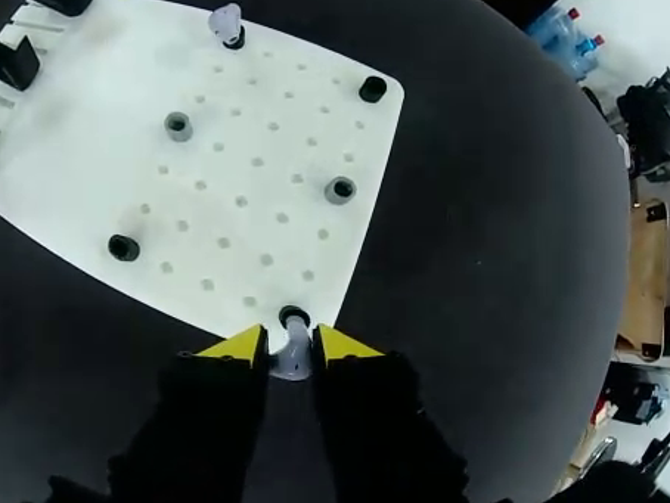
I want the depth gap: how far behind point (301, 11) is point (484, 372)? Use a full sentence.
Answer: The camera's distance to point (484, 372) is greater than its distance to point (301, 11) by 0.9 inches.
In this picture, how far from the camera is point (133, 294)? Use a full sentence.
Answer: From the lens, point (133, 294) is about 4.6 inches away.
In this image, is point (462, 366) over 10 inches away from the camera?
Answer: no
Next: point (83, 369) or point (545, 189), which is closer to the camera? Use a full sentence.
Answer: In this photo, of point (83, 369) and point (545, 189), the one closer to the camera is point (83, 369).
